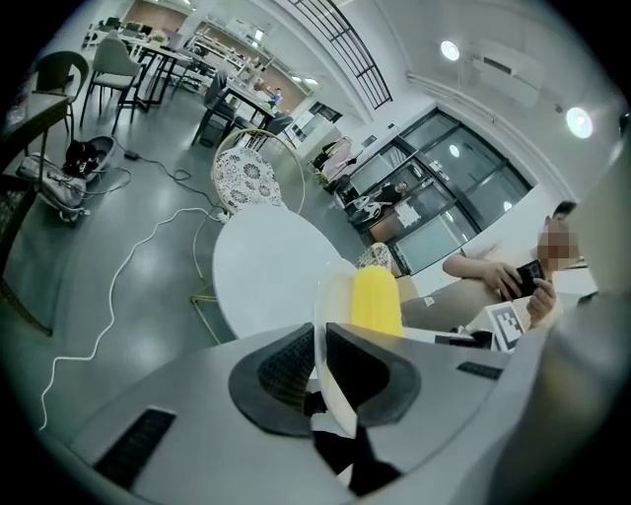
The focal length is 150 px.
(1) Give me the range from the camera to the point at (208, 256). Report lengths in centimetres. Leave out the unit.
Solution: 81.2
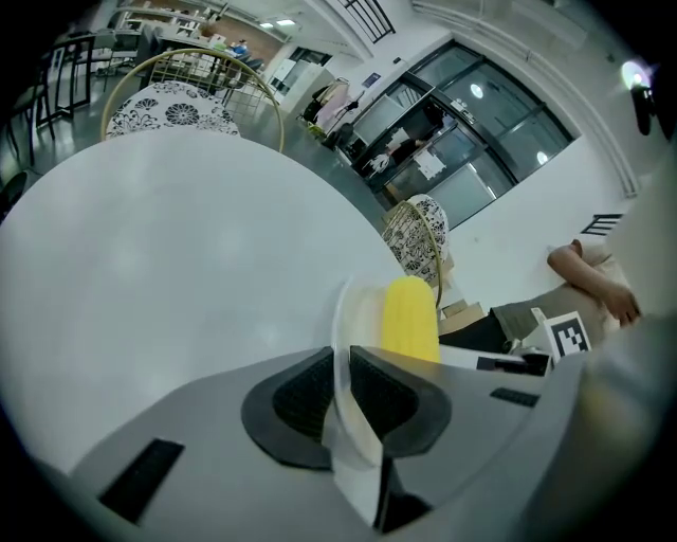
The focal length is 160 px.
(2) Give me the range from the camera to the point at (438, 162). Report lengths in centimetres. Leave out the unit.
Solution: 260.8
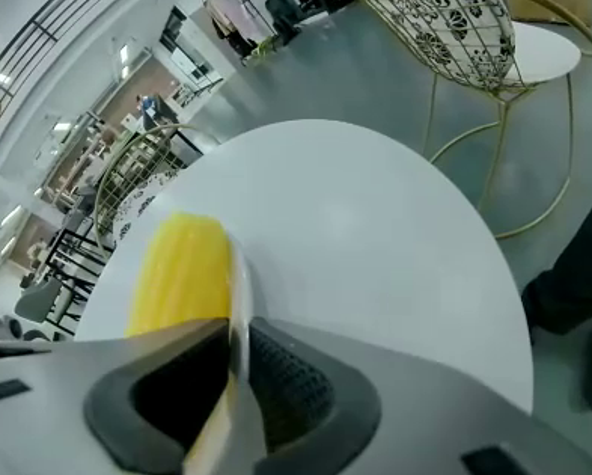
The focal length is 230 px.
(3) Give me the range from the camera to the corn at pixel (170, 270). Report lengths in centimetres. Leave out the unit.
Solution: 10.7
